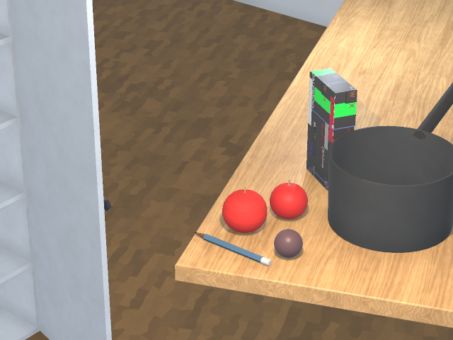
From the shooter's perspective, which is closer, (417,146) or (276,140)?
(417,146)

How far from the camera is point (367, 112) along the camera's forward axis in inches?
85.45

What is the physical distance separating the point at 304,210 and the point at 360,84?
54.9cm

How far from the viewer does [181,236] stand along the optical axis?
3542mm

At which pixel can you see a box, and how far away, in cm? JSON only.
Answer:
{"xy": [328, 118], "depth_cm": 185.1}

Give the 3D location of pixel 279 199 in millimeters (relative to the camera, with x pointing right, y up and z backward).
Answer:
(82, -45, -1793)

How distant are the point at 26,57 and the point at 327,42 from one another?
0.708 meters

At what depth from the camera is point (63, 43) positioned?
8.246ft

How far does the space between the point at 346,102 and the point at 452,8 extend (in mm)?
935

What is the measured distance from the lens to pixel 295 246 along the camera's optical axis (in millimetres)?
1700

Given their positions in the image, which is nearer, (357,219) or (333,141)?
(357,219)

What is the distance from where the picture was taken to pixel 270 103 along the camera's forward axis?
4390 millimetres

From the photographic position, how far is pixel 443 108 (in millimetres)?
1888

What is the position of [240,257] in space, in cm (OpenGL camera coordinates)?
(2.0, -13.0, -172.5)

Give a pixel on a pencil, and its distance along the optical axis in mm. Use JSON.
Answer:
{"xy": [235, 248], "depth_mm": 1731}

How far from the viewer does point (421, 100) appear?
7.267 ft

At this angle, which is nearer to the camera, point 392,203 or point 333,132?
point 392,203

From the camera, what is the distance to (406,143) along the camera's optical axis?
1.859m

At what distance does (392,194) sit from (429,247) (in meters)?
0.120
